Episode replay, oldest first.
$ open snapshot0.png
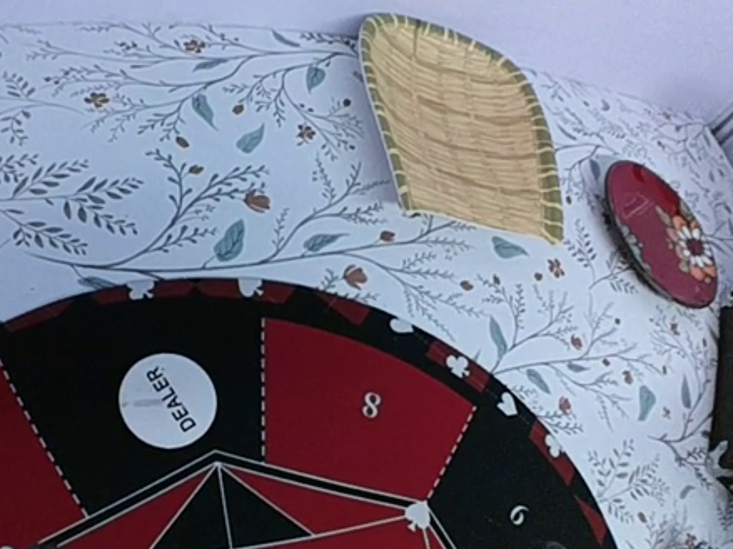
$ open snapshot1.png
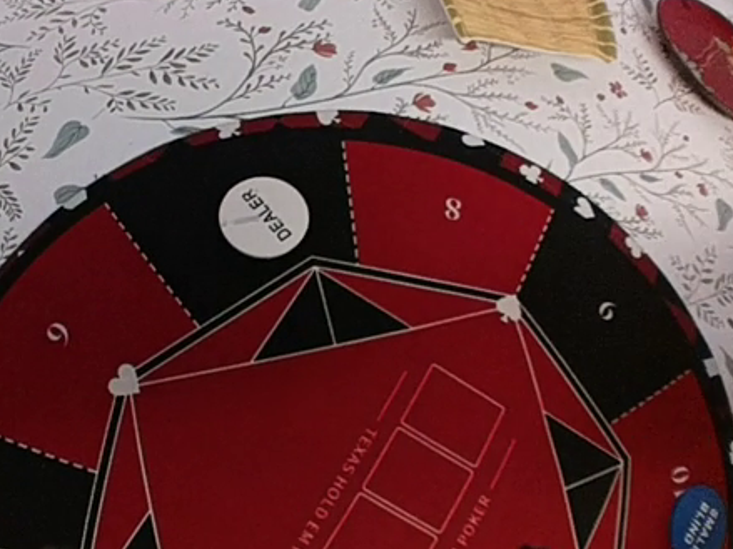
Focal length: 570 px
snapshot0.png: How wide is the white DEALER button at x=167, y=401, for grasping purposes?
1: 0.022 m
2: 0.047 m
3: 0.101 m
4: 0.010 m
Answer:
2
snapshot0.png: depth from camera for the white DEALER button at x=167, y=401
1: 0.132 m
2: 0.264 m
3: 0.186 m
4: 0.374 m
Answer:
2
